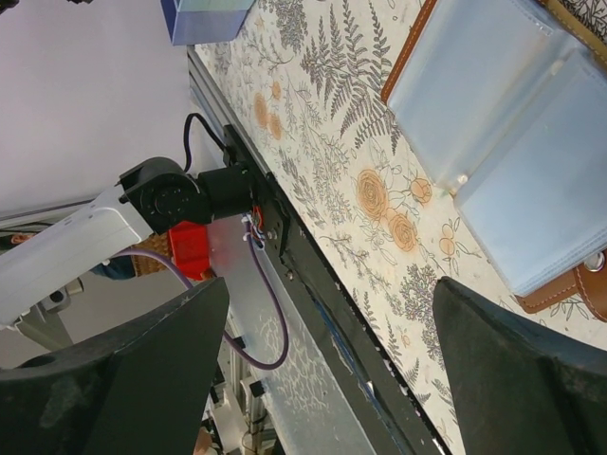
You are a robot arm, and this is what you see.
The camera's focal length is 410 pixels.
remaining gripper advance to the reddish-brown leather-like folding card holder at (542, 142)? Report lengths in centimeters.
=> 5.7 cm
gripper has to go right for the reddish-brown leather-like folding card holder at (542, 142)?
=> Yes
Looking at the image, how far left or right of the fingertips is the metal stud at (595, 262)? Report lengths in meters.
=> Right by 0.107 m
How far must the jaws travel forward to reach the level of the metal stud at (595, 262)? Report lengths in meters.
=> 0.014 m
